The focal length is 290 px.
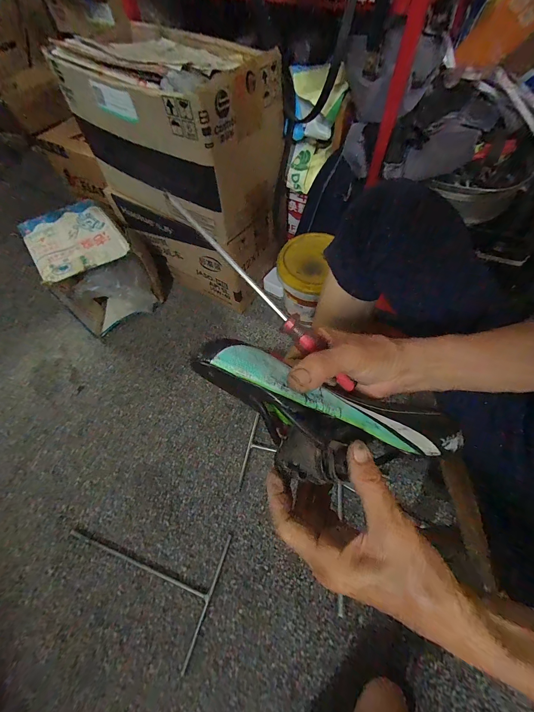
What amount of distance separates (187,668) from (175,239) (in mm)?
839

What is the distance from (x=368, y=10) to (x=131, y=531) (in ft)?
3.093

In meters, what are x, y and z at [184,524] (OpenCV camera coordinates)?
(-0.161, 0.327, 0.563)

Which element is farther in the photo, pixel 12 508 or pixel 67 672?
pixel 12 508

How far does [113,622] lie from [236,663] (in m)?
0.218

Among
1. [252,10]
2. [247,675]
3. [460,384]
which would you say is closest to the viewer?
[460,384]

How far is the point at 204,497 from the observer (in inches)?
22.91

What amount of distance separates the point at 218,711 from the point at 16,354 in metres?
0.904

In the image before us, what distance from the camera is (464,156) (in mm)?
560

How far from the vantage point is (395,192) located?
577 mm

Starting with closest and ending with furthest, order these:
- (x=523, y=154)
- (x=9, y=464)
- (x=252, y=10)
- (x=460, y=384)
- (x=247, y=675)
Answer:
(x=460, y=384)
(x=247, y=675)
(x=252, y=10)
(x=523, y=154)
(x=9, y=464)

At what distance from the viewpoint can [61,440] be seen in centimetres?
66.0

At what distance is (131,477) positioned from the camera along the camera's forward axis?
1.998 ft

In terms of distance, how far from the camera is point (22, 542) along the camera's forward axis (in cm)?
55.8

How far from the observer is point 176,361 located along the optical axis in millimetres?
747

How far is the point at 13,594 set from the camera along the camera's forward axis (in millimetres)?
517

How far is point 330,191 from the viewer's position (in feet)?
2.058

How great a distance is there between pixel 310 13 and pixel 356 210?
308 millimetres

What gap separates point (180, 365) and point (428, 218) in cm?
65.5

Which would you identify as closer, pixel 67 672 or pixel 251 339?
pixel 67 672

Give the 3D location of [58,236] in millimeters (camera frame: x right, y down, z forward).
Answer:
(-495, -284, 689)

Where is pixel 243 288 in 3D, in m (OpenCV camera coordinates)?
(-0.060, -0.170, 0.728)

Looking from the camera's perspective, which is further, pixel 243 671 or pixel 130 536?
pixel 130 536
